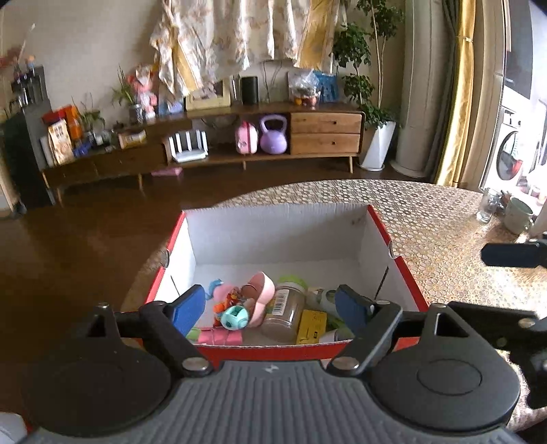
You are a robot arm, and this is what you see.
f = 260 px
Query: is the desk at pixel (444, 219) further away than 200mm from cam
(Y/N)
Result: Y
